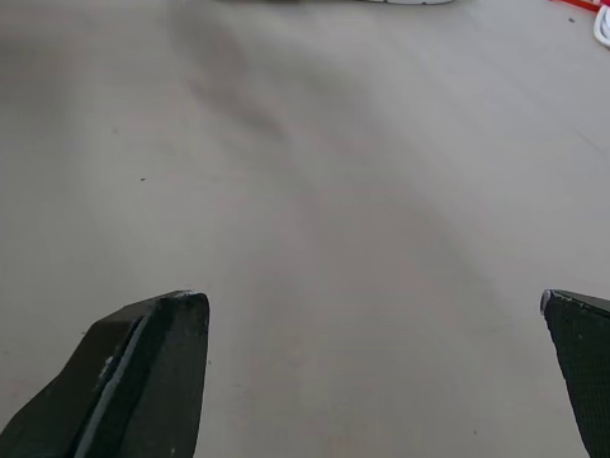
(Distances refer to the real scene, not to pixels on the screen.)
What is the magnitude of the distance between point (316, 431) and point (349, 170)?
145mm

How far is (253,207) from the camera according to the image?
0.748 ft

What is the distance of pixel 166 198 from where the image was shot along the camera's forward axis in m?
0.23

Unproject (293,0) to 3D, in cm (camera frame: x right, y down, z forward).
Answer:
(-0.9, -18.2, 40.5)

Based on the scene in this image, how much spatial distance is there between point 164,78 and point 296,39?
0.11 m

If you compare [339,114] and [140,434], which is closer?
[140,434]

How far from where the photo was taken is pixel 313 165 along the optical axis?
25.9cm

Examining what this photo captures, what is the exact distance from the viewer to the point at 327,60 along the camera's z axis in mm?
348

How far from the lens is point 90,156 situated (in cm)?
24.2

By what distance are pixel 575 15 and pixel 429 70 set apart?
0.905ft

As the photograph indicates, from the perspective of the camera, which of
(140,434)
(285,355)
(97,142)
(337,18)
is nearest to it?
(140,434)

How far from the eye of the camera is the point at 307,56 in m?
0.34

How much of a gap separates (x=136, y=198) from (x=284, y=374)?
109mm

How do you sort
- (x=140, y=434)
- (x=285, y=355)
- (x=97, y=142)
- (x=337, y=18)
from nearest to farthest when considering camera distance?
(x=140, y=434)
(x=285, y=355)
(x=97, y=142)
(x=337, y=18)

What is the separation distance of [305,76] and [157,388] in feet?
0.93

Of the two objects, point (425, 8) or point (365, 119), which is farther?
point (425, 8)

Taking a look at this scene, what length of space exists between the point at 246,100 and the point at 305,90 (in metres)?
0.04

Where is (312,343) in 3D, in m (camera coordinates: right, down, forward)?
(0.003, 0.041, 0.175)

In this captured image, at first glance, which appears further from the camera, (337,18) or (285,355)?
(337,18)

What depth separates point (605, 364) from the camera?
7.6 cm

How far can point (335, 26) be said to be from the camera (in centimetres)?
38.7

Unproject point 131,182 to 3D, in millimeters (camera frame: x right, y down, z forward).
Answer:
(-79, -21, 232)

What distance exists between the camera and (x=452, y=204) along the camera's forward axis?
0.25 metres
